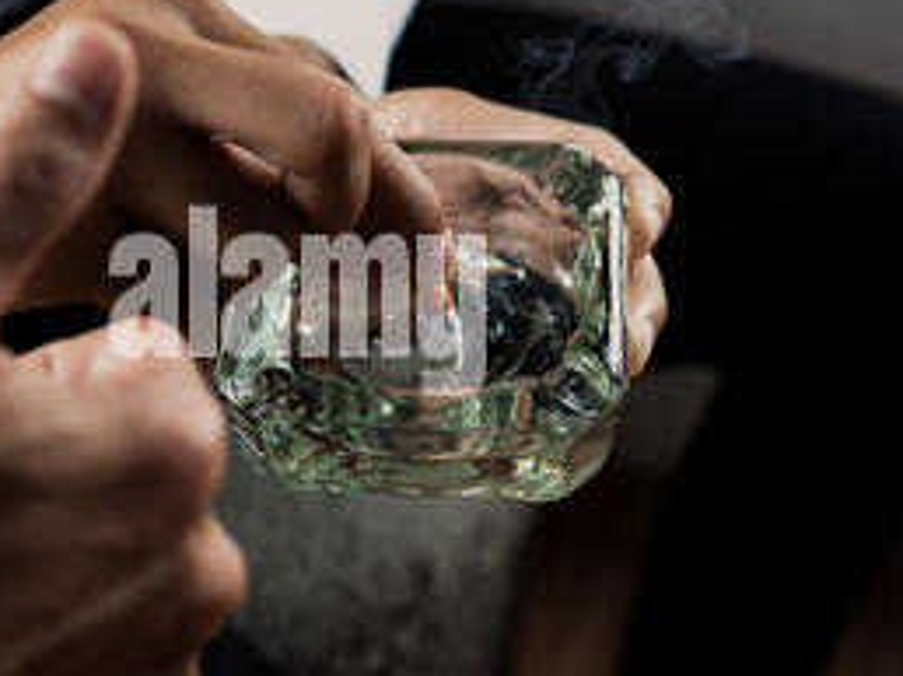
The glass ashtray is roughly 11.0 centimeters across.
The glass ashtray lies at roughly 60.8 centimeters from the camera.
